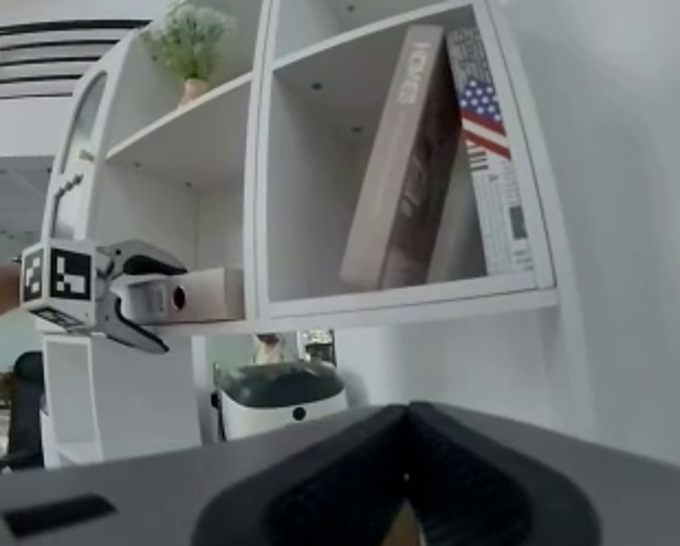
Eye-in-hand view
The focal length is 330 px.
Is pixel 328,7 at a shallower depth than pixel 469,53?
[A] No
[B] Yes
-> [A] No
Along the viewing direction, how far away is pixel 247,89?
[A] 0.236 m
[B] 0.417 m
-> [B] 0.417 m
What distance is pixel 192,146 from the camera at?
[A] 0.559 m
[B] 0.271 m
-> [A] 0.559 m
I'm trying to figure out if pixel 221,282 or pixel 152,199 is closer to the camera. Which?
[A] pixel 221,282
[B] pixel 152,199
-> [A] pixel 221,282
